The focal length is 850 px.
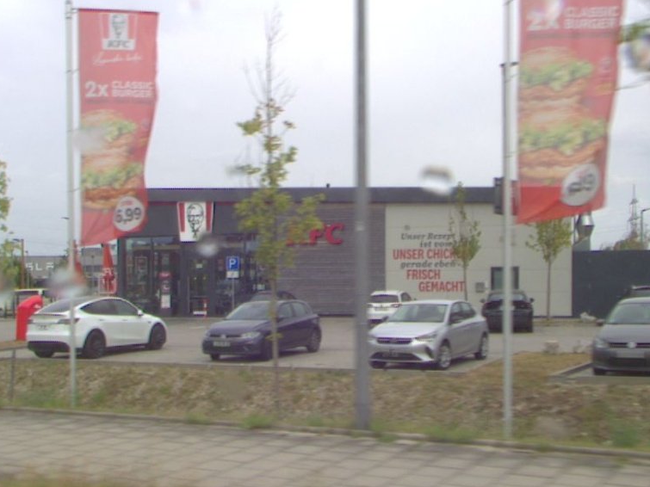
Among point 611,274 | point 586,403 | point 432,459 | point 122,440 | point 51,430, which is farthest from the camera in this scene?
point 611,274

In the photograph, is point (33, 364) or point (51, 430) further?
point (33, 364)

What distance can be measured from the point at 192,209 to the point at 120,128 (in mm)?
28596

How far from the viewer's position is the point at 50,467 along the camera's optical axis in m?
7.10

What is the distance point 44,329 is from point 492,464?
17.3 metres

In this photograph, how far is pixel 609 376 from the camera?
16.5 meters

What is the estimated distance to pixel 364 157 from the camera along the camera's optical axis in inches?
333

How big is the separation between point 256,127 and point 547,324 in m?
23.0

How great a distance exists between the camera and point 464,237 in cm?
3537

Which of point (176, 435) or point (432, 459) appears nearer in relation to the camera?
point (432, 459)

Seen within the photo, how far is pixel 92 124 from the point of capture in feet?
48.1

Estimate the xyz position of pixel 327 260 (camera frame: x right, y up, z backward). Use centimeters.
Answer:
(10, -84, -4161)

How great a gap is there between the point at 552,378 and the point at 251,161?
6.85 meters

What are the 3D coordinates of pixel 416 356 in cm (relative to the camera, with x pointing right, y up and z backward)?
(189, -230, -1772)

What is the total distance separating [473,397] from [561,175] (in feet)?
17.5

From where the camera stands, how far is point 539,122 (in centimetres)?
1148

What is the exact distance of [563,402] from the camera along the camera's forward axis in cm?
1454

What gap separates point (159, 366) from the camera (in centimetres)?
2000

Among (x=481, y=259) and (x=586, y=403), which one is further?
(x=481, y=259)

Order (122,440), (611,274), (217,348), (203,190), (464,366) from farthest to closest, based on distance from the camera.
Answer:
(203,190), (611,274), (217,348), (464,366), (122,440)

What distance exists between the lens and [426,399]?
15768 millimetres

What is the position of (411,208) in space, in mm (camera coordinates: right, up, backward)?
(4119, 1562, -40996)

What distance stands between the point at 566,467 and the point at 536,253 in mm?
33731
